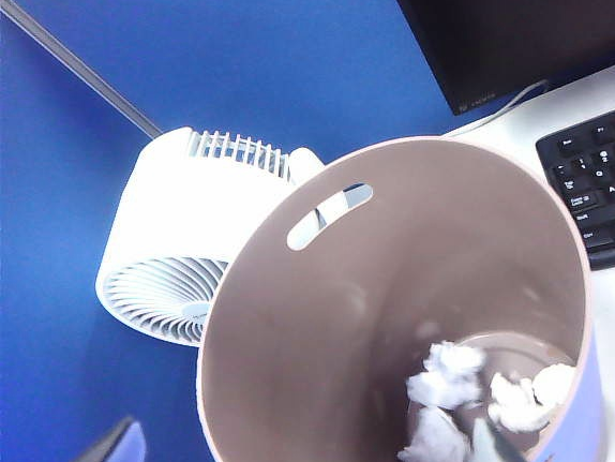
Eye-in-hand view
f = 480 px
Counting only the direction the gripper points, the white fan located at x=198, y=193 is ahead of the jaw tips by 30.7 centimeters.
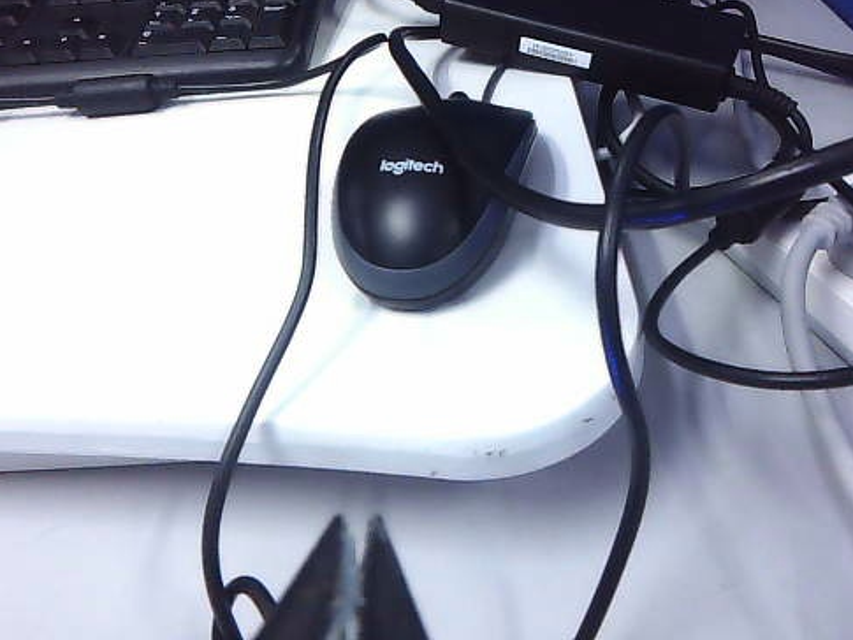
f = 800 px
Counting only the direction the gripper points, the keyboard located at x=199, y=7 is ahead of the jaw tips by 33.1 centimeters.
